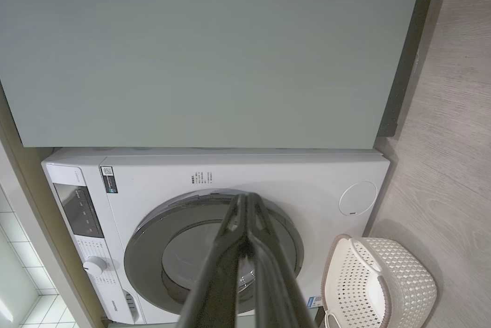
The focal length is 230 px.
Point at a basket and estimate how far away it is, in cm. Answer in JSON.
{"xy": [392, 284], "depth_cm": 47.7}
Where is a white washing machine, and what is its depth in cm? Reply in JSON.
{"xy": [143, 198], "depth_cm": 56.3}
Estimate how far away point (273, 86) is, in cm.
49.8
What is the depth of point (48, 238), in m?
0.558
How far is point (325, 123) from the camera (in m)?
0.554
